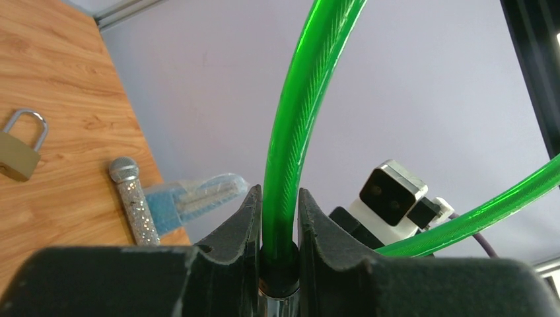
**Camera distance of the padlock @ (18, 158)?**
0.365 meters.

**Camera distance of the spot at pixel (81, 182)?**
0.467 meters.

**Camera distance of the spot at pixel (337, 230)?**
0.093 meters.

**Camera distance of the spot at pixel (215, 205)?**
0.599 meters.

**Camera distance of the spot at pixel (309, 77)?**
0.080 meters.

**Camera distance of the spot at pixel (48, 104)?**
0.462 meters.

